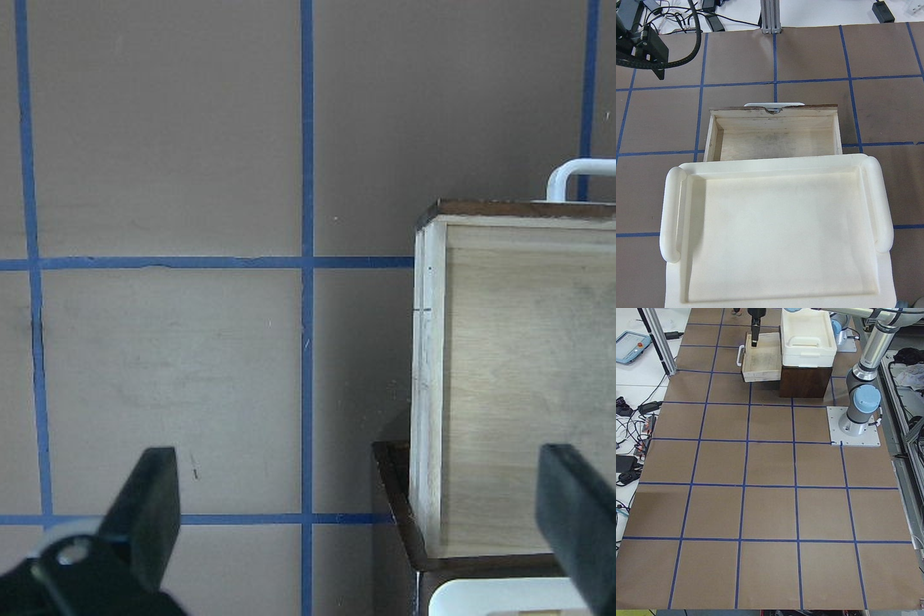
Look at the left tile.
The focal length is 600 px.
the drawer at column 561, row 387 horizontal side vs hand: right
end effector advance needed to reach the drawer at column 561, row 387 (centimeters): 25.6
